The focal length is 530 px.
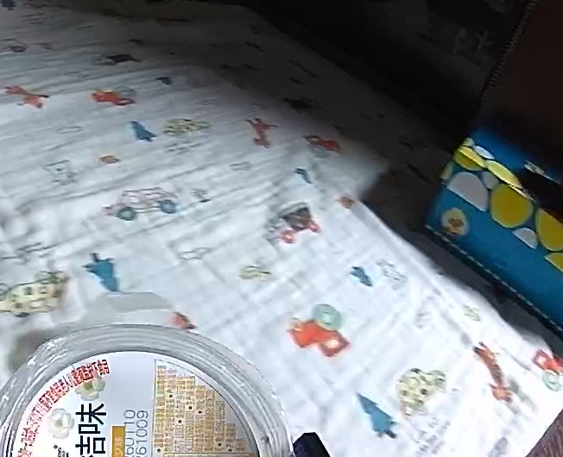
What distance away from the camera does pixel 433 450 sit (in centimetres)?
27.7

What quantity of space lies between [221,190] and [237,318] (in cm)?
12.3

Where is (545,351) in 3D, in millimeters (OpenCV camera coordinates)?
(220, 88, 388)

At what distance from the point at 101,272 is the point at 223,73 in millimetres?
348

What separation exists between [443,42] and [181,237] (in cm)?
52.3

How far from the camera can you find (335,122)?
22.55 inches

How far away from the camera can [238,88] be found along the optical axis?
0.554 metres

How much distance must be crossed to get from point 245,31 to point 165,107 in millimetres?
302

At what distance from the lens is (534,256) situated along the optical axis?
1.315 ft

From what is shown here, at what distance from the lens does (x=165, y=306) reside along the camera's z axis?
286 mm

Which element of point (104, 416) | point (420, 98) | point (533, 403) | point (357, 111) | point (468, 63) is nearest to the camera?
point (104, 416)

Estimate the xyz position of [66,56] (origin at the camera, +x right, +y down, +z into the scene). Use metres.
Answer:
(-0.209, -0.183, 0.494)

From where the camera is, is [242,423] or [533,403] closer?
[242,423]

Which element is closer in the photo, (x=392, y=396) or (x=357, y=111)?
(x=392, y=396)

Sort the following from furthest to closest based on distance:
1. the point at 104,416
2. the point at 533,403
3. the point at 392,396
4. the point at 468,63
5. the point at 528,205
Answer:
1. the point at 468,63
2. the point at 528,205
3. the point at 533,403
4. the point at 392,396
5. the point at 104,416

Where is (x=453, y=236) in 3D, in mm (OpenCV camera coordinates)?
(149, 3, 442)

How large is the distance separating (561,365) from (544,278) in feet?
0.232

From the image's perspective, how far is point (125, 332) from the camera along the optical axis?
0.368ft

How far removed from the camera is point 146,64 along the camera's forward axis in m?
0.532

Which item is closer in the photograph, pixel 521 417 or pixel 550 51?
pixel 521 417

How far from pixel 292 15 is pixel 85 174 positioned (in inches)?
21.95

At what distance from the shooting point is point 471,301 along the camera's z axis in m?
0.403

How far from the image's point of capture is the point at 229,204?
382mm
